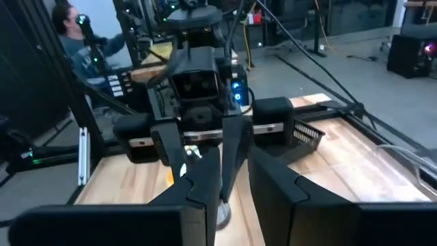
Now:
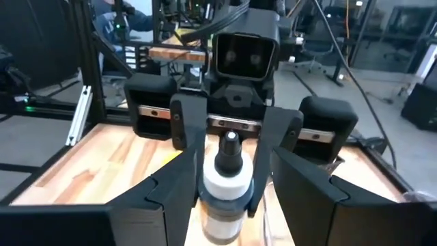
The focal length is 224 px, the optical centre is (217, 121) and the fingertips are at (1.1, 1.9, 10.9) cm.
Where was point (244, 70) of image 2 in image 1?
[200, 93]
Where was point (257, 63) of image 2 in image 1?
[208, 87]
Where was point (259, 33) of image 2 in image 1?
[200, 67]
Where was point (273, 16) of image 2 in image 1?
[209, 50]
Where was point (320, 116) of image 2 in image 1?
[267, 114]
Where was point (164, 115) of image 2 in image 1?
[150, 143]
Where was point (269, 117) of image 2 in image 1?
[225, 126]
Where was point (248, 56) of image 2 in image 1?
[199, 83]
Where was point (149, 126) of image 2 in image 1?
[141, 153]
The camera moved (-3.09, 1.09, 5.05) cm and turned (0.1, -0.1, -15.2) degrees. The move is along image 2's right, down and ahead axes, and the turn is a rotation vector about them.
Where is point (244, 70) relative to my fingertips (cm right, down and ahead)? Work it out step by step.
In image 1: (200, 93)
Lens distortion: small
With the camera's turn undone = (200, 93) rotated by (-0.1, 0.1, 15.2) degrees = (208, 90)
Disparity in x = 208 - 244 = -36 px
Pixels from centre = 208 - 217 = -9 px
Depth = (focal length * move right - pixels from centre * move ahead) / disparity = (224 * (-3.09) - (-9) * 5.05) / (-36) = (-692.16 - (-45.45)) / (-36) = -646.71 / (-36) = 18.0 cm
Right of the camera = (x - centre x) * depth / focal length = (244 - 217) * 18.0 / 224 = 2.2 cm
Down from the camera = (y - centre y) * depth / focal length = (70 - 121) * 18.0 / 224 = -4.1 cm
Offset = (right, down, depth) - fingertips = (2.2, -4.1, 18.0) - (1.1, 1.9, 10.9) = (1.1, -6.0, 7.1) cm
Between the fingers? no
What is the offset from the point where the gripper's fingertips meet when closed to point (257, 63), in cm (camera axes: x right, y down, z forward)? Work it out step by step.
In image 1: (208, 87)
Lens distortion: small
With the camera's turn undone = (208, 87) rotated by (-0.1, 0.1, 15.2) degrees = (218, 86)
Disparity in x = 218 - 257 = -39 px
Pixels from centre = 218 - 217 = 1 px
Depth = (focal length * move right - pixels from centre * move ahead) / disparity = (224 * (-3.09) - 1 * 5.05) / (-39) = (-692.16 - 5.05) / (-39) = -697.21 / (-39) = 17.9 cm
Right of the camera = (x - centre x) * depth / focal length = (257 - 217) * 17.9 / 224 = 3.2 cm
Down from the camera = (y - centre y) * depth / focal length = (63 - 121) * 17.9 / 224 = -4.6 cm
Offset = (right, down, depth) - fingertips = (3.2, -4.6, 17.9) - (1.1, 1.9, 10.9) = (2.1, -6.5, 7.0) cm
Between the fingers? no
